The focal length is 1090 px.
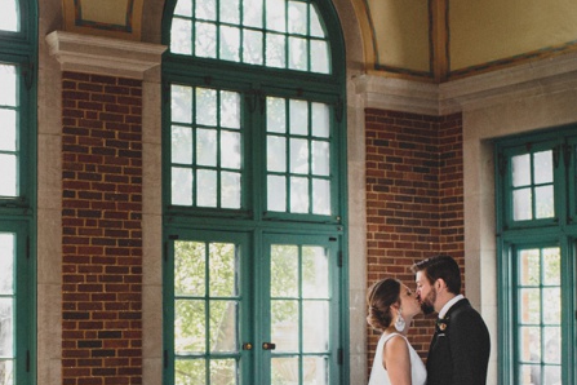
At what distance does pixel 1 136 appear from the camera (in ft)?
25.2

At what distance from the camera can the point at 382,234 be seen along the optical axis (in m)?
9.53

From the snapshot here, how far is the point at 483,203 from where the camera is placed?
9531 millimetres

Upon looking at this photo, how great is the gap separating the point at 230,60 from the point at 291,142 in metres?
0.86

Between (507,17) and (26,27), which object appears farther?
(507,17)

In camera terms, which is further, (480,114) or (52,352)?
(480,114)

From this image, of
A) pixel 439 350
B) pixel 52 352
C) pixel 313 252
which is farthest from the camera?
pixel 313 252

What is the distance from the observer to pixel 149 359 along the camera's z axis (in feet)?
26.4

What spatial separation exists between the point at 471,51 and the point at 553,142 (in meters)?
1.22

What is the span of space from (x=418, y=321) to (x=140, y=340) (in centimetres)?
281

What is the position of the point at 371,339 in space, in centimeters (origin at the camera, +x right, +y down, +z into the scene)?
(71, 126, 940)

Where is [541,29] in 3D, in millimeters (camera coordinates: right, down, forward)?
(2035, -1309, 9238)

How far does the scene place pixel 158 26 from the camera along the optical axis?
27.5ft

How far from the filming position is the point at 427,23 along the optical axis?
33.1 ft

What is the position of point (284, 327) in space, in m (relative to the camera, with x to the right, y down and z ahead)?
(-0.03, 1.10, 8.90)

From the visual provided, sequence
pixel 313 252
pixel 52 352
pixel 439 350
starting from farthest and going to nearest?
pixel 313 252 → pixel 52 352 → pixel 439 350

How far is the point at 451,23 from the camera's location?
10030mm

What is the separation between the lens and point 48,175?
773cm

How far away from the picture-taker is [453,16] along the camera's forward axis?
10014 millimetres

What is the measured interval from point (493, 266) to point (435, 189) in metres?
0.91

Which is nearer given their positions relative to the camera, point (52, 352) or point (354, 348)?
point (52, 352)

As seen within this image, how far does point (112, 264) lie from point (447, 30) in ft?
12.9

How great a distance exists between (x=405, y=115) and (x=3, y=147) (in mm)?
3729
